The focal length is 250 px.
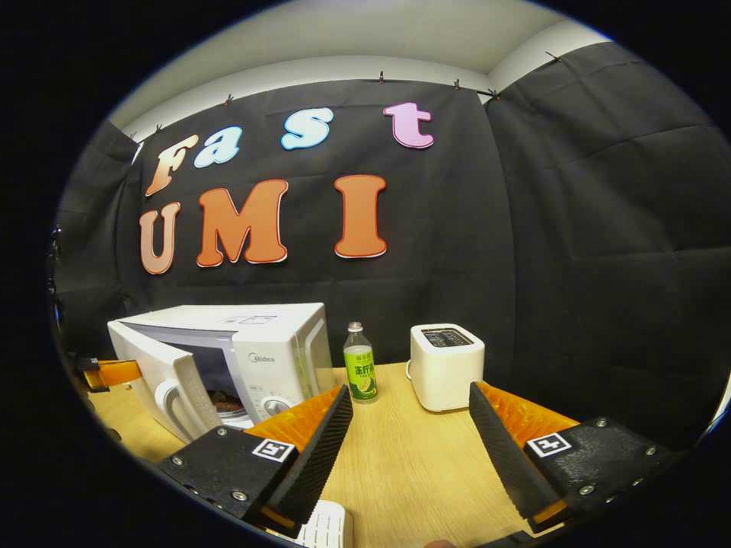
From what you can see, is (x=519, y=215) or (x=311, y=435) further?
(x=519, y=215)

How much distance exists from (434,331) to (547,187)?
0.643 m

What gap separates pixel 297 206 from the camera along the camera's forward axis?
2.404ft

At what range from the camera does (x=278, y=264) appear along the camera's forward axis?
28.66 inches

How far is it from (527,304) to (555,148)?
624mm

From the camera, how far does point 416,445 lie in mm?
293

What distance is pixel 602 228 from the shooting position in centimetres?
40.4

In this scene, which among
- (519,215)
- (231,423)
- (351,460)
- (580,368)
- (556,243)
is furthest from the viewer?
(519,215)

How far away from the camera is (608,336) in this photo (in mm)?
372

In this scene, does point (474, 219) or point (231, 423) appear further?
point (474, 219)

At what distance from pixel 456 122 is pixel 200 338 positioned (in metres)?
1.105

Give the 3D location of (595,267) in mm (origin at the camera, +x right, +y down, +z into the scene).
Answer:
(604, -26, 434)

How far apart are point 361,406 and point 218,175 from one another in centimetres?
95.2

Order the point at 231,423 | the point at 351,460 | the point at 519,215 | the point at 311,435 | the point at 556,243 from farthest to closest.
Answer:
the point at 519,215, the point at 556,243, the point at 231,423, the point at 351,460, the point at 311,435

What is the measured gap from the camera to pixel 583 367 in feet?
1.403

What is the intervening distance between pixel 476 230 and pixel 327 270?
0.513 m

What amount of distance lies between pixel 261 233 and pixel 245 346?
56.4cm

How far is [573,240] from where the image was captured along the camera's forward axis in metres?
0.503

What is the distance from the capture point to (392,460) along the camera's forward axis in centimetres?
26.2

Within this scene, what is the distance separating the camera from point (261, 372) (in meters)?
0.254

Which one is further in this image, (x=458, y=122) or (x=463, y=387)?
(x=458, y=122)

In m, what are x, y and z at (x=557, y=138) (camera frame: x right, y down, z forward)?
(0.605, -0.532, 0.494)

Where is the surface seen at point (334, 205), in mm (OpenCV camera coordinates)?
(-102, -245, 739)
